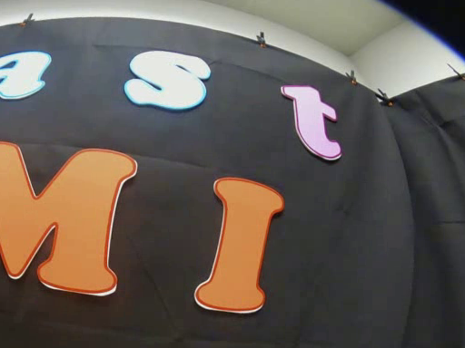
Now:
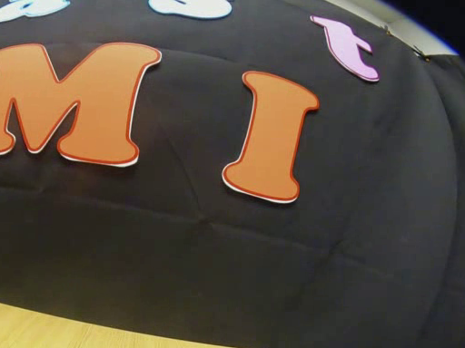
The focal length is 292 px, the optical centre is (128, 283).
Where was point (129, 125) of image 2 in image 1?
[107, 251]
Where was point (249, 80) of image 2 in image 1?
[220, 189]
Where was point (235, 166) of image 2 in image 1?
[207, 285]
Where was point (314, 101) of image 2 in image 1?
[280, 202]
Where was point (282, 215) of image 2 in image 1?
[250, 321]
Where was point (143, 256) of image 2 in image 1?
out of view
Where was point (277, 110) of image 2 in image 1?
[245, 219]
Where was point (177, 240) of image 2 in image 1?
out of view
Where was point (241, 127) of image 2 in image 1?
[212, 243]
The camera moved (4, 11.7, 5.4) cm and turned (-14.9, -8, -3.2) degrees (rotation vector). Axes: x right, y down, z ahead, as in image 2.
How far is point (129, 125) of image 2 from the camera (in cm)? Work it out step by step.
In image 1: (107, 251)
Lens distortion: too large to triangulate
Depth ≈ 47.0 cm
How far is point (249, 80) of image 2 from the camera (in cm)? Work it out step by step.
In image 1: (220, 189)
Lens distortion: too large to triangulate
Depth ≈ 40.9 cm
